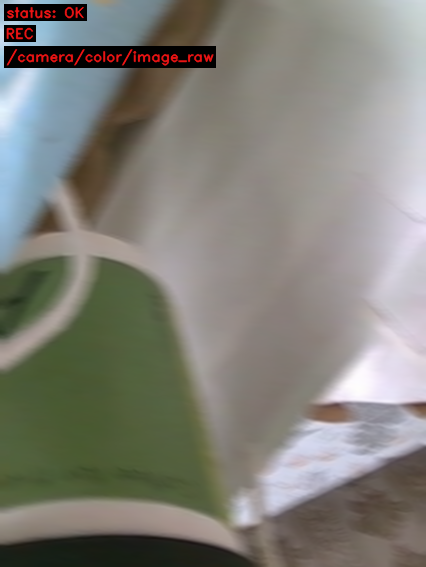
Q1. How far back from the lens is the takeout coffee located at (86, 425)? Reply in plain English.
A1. The range from the camera to the takeout coffee located at (86, 425) is 0.131 meters.

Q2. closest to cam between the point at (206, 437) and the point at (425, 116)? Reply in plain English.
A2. Looking at the point at (206, 437) and the point at (425, 116), what sits nearer the lens is the point at (206, 437).

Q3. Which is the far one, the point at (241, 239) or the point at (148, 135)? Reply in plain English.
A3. Between the point at (241, 239) and the point at (148, 135), the one lying at greater depth is the point at (148, 135).

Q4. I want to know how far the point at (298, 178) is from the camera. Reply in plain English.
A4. The point at (298, 178) sits 0.255 meters from the camera.

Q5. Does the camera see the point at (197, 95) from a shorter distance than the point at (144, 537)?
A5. no

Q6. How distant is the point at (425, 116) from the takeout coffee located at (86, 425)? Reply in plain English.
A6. The distance of the takeout coffee located at (86, 425) from the point at (425, 116) is about 0.145 meters.

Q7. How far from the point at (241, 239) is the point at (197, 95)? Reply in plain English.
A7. The real-world distance between the point at (197, 95) and the point at (241, 239) is approximately 0.111 meters.

